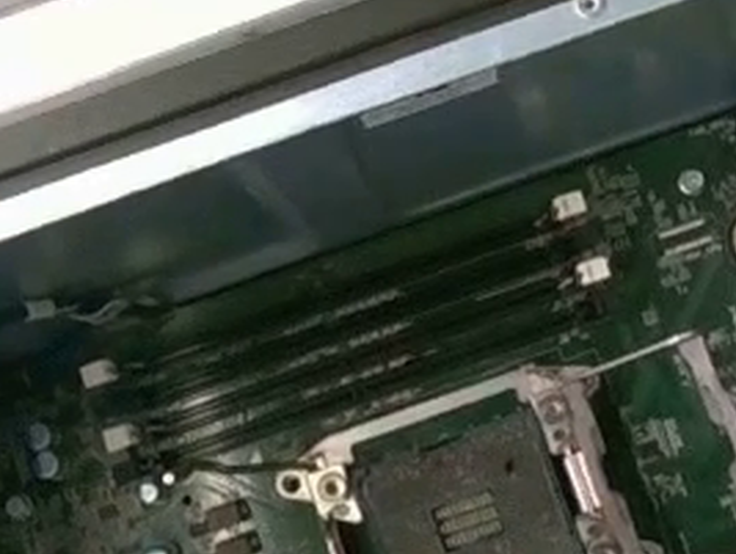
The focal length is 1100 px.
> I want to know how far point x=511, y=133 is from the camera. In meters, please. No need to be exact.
approx. 0.28 meters
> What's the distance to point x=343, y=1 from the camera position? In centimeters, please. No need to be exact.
approx. 36 centimeters
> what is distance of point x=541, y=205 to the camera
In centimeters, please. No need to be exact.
approx. 33 centimeters
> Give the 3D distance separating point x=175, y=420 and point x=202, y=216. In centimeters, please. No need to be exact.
approx. 9 centimeters
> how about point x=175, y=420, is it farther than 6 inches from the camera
yes
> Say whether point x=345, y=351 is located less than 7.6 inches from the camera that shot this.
no
